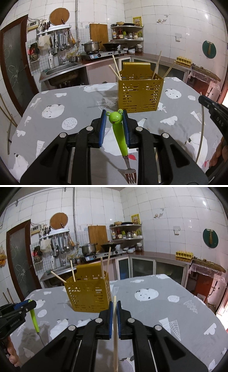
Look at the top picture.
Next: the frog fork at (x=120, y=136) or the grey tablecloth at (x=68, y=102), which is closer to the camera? the frog fork
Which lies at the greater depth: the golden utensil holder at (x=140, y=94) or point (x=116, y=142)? the golden utensil holder at (x=140, y=94)
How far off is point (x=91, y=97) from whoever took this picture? 39.8 centimeters
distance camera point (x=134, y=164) 15.3 centimeters
